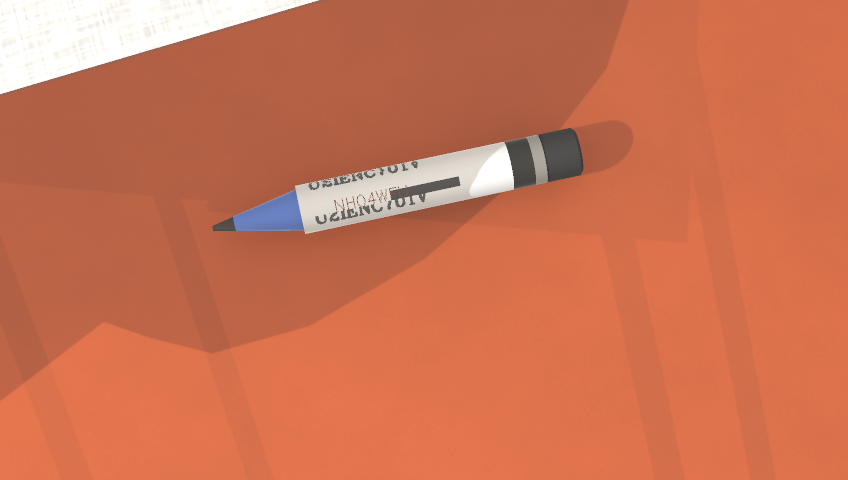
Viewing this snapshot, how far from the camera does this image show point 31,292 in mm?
567

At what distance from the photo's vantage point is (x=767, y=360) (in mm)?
560

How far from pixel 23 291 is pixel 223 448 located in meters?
0.089

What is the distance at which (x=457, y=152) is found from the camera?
56.7 cm

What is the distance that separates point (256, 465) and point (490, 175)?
0.126 m

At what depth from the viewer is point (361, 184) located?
22.05 inches

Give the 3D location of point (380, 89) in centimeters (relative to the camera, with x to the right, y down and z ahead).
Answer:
(-1.6, -5.4, 58.8)

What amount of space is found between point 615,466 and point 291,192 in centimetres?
14.4

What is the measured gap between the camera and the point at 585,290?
56.7cm

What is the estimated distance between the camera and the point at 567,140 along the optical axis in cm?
56.5

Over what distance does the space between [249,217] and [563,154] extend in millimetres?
110

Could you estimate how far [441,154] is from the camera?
22.87 inches

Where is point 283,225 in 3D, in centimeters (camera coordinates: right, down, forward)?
(-4.8, -0.5, 56.2)

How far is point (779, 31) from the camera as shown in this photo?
0.594 metres

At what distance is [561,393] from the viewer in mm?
557

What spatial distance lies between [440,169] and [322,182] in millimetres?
41

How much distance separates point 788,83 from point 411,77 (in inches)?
5.32

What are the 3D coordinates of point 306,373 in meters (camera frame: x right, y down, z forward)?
(-0.040, 0.045, 0.559)
